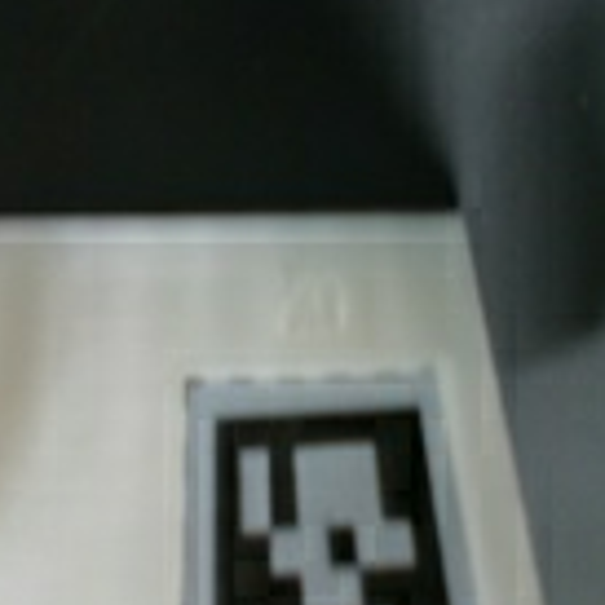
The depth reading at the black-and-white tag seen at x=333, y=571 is 63 millimeters.
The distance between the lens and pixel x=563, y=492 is 100 millimeters.
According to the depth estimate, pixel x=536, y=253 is 82 millimeters from the camera.
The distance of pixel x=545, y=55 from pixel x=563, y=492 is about 43 millimeters.
